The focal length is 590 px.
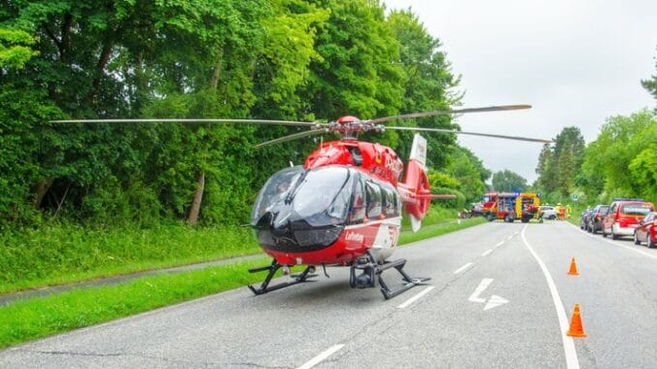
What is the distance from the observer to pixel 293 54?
23176mm

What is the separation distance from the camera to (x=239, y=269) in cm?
1383

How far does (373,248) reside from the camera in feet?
36.9

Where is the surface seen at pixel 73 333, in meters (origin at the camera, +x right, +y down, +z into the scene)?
(-3.49, 2.04, 8.09)

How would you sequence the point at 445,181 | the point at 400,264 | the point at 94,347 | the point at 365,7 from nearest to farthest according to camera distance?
the point at 94,347, the point at 400,264, the point at 365,7, the point at 445,181

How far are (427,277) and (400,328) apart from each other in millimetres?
5895

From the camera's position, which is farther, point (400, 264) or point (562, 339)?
point (400, 264)

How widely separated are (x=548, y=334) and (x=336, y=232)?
3610 mm

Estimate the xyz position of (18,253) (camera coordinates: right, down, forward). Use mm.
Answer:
(-7147, 1604, 13655)

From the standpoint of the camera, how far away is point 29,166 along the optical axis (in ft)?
47.0

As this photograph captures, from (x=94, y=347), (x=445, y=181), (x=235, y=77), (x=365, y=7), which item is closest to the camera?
(x=94, y=347)

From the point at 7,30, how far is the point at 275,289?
731 cm

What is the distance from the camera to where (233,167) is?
80.7 ft

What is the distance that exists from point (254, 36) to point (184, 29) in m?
2.72

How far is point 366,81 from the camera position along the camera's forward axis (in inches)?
1167

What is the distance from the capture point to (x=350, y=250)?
1026cm

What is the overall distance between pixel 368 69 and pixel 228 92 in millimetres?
10278

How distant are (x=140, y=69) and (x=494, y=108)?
11966mm

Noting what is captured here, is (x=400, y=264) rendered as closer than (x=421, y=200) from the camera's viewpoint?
Yes

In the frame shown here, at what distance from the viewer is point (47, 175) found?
14.8m

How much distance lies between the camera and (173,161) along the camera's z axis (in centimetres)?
2077

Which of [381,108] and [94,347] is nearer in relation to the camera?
[94,347]

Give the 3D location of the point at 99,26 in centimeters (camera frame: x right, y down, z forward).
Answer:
(-510, -352, 1319)
